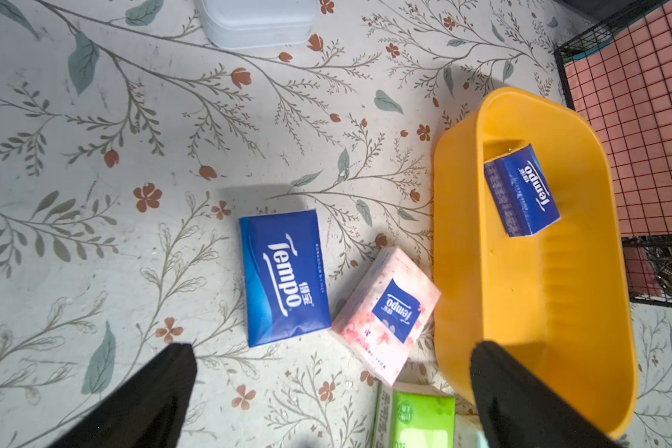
A graduated filter darkens the photo progressively toward its bottom edge. Which of the pink packet @ (382,318) or the dark blue Tempo packet @ (280,238) gets darkened more? The pink packet
Turn this picture upside down. Is the dark blue Tempo packet @ (280,238) then on the left or right of the pink packet @ (382,318)? Right
To bring the pink packet @ (382,318) into the middle of the view after focusing on the dark blue Tempo packet @ (280,238), should I tell the operator to pan right or left? Right
